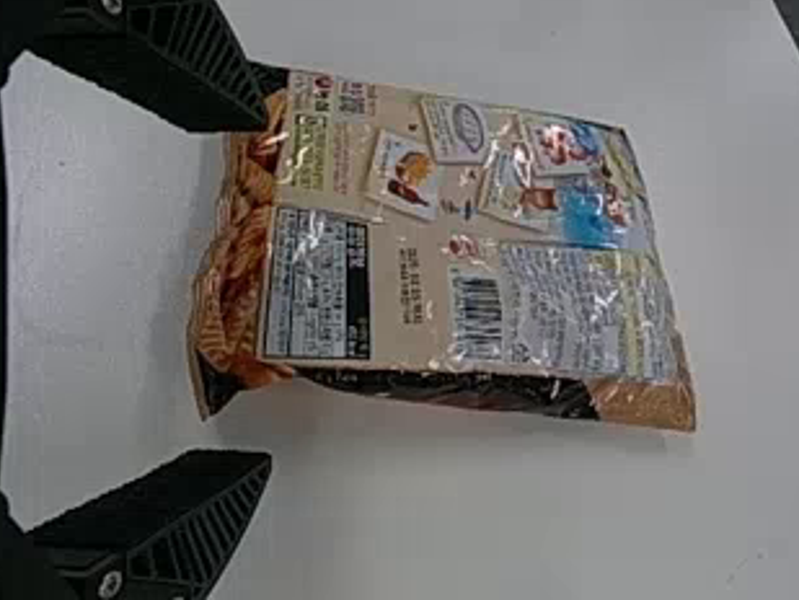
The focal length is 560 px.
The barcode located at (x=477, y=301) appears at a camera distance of 22cm.
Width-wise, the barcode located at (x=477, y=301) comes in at 2cm.
